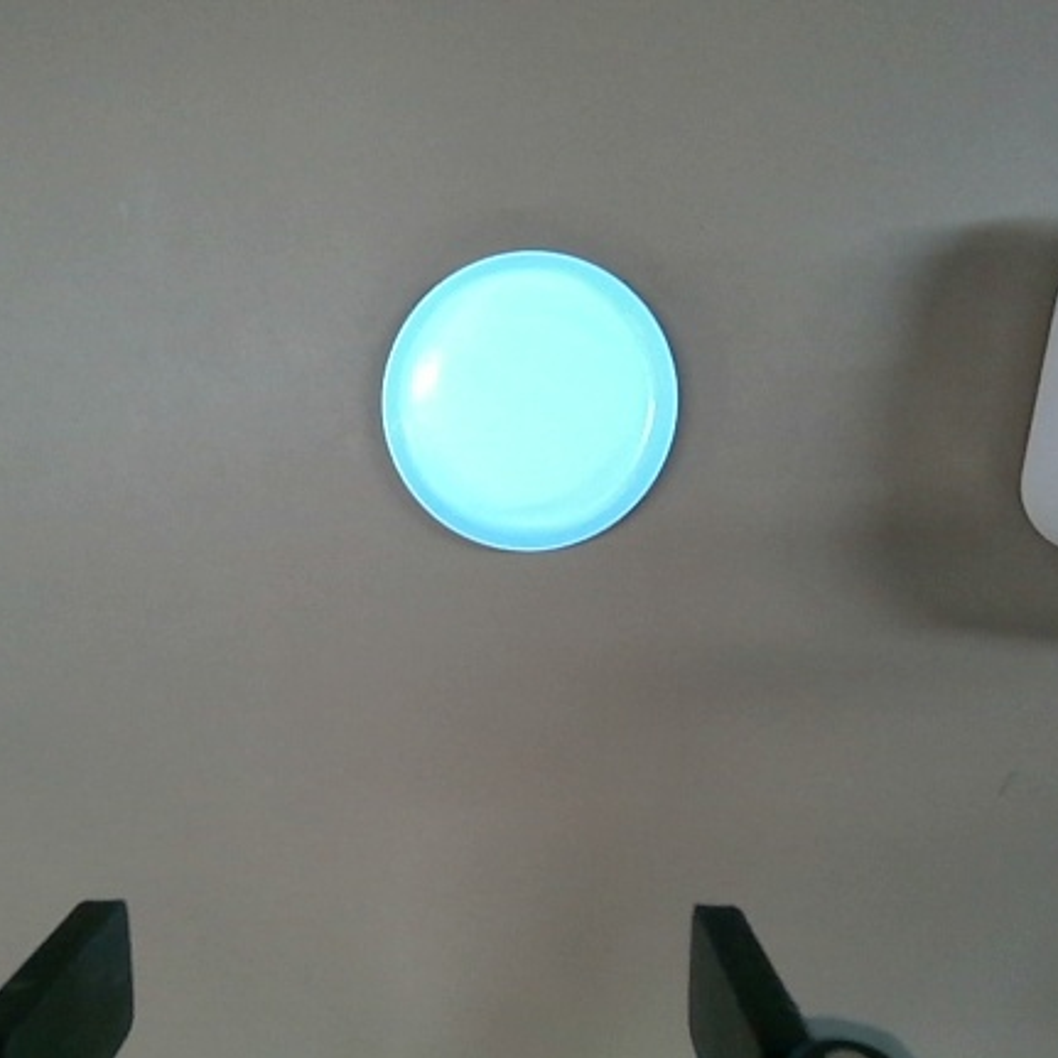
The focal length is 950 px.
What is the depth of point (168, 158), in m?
0.603
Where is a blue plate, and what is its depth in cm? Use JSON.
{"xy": [529, 374], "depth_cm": 60.9}
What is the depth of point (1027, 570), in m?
0.617
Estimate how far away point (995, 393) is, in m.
0.599
